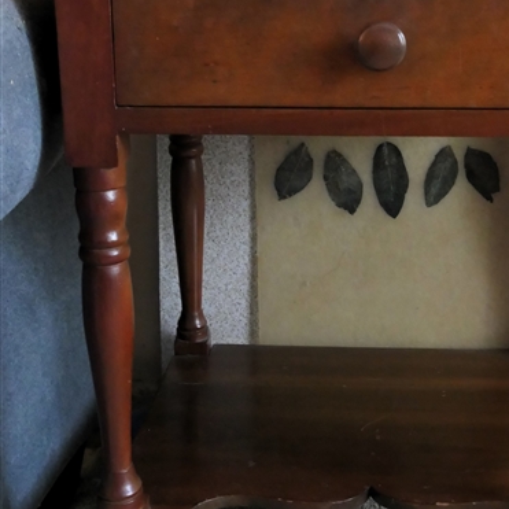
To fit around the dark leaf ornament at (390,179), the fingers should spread 1.5 inches.
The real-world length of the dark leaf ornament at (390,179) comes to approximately 3.2 inches.
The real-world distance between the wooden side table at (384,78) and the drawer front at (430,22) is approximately 2.1 inches.
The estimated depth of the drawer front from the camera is 40.0 inches.
